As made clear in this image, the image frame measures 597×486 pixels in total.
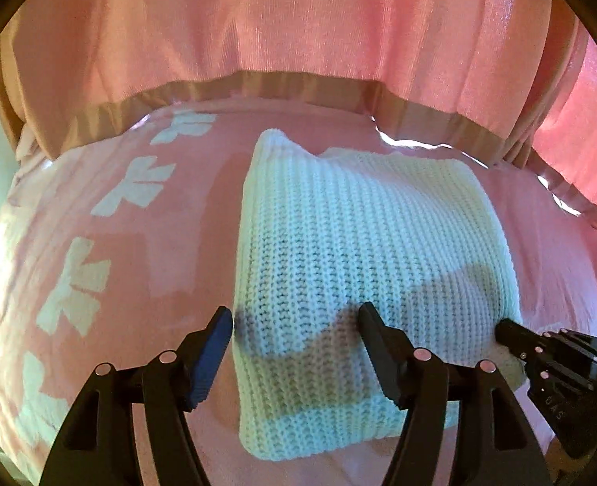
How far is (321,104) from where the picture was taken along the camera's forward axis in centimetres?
33.4

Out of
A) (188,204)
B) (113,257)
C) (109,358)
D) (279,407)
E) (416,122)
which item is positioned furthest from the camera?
(416,122)

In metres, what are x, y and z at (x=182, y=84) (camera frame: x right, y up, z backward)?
(-0.162, 0.226, -0.259)

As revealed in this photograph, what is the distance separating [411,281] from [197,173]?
0.247 meters

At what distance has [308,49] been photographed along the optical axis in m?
0.244

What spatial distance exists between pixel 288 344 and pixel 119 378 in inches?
3.06

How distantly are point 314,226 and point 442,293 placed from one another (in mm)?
88

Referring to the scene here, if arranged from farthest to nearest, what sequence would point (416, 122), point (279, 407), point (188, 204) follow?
1. point (416, 122)
2. point (188, 204)
3. point (279, 407)

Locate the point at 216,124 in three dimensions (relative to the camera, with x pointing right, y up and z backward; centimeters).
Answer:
(-12.1, 17.8, -31.7)

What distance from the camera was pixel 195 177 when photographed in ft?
0.832

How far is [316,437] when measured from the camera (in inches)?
3.65

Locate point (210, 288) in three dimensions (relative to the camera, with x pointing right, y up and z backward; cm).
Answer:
(-6.9, -3.5, -17.9)

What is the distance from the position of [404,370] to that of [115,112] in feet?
1.412

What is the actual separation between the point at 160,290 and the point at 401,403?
18.5 cm

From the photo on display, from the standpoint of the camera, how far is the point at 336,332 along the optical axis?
0.366 ft

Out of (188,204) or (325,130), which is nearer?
(188,204)

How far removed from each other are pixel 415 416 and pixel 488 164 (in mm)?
504

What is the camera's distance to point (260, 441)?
0.088 metres

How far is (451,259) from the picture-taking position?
139mm

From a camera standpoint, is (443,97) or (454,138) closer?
(443,97)

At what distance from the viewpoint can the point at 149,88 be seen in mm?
242

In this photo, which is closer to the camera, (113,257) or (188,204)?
(113,257)

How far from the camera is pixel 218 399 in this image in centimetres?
13.2
